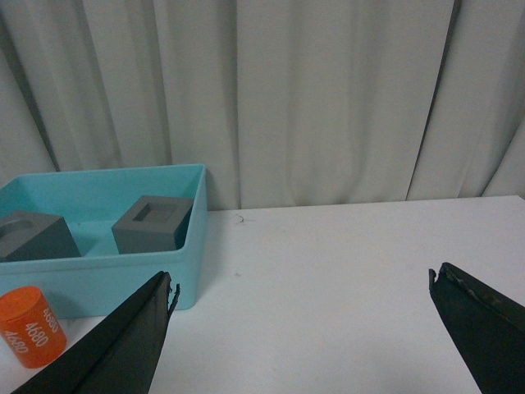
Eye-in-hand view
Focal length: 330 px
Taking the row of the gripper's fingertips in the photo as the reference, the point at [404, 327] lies below it.
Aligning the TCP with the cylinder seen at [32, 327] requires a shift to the left.
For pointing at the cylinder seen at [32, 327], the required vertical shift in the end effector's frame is down.
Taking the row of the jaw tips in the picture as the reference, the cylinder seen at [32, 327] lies below it.
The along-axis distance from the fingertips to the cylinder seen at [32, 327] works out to 15 cm.
